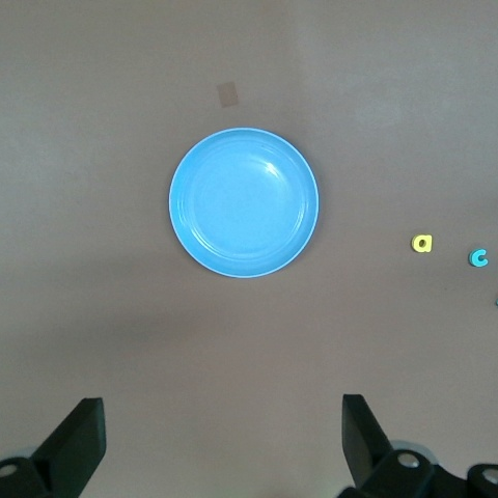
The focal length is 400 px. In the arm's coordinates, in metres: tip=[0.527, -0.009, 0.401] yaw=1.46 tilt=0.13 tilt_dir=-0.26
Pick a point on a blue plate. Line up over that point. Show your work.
Blue plate: at (244, 199)
Spot straight below the gripper: (248, 236)
Offset right in the picture: about -0.005 m
Offset up in the picture: about 0.051 m
Picture right, in the arm's axes = (cos(yaw), sin(yaw)) = (cos(1.46), sin(1.46)) = (0.111, 0.994)
Picture up, in the arm's axes = (-sin(yaw), cos(yaw)) = (-0.994, 0.111)
Move = offset right * picture right + offset up * picture up = -0.005 * (0.111, 0.994) + 0.051 * (-0.994, 0.111) = (-0.051, 0.001) m
Goal = tip + move = (0.527, -0.009) + (-0.051, 0.001) = (0.476, -0.008) m
Length of the move = sqrt((-0.051)^2 + 0.001^2) = 0.051 m
Lined up already (within 0.02 m)? 0.051 >= 0.02, so no
